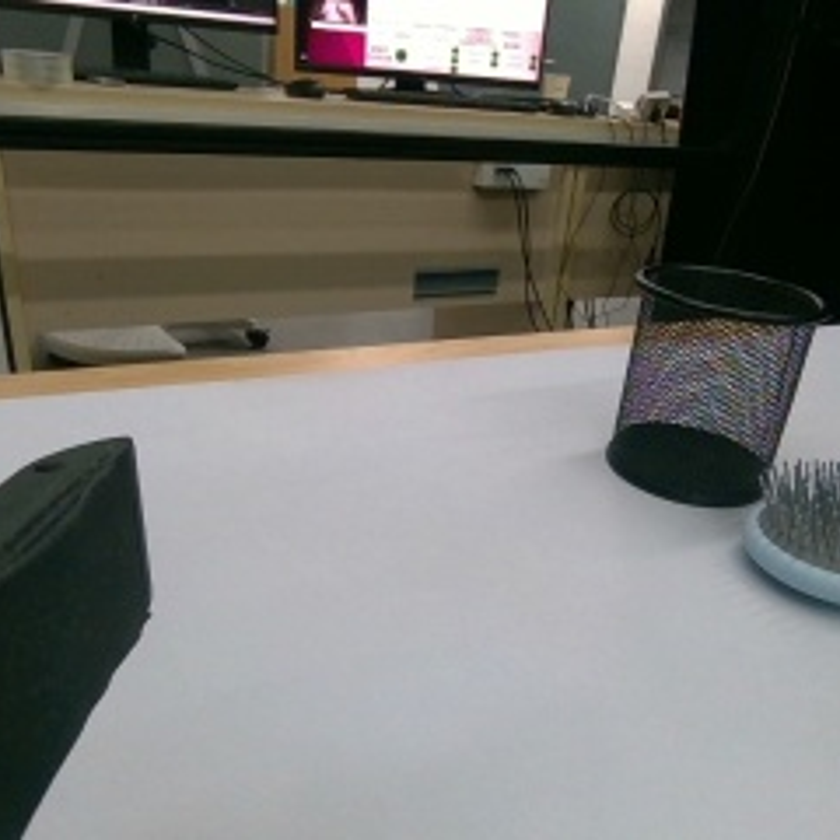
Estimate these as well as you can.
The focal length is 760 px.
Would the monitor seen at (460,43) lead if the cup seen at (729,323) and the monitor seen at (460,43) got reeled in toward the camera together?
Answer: no
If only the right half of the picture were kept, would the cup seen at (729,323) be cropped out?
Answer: no
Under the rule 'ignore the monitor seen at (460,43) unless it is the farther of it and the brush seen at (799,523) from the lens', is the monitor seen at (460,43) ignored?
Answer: no
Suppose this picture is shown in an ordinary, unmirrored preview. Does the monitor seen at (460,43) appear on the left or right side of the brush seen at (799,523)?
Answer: left
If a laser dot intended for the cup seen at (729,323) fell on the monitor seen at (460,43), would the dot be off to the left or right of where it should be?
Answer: left
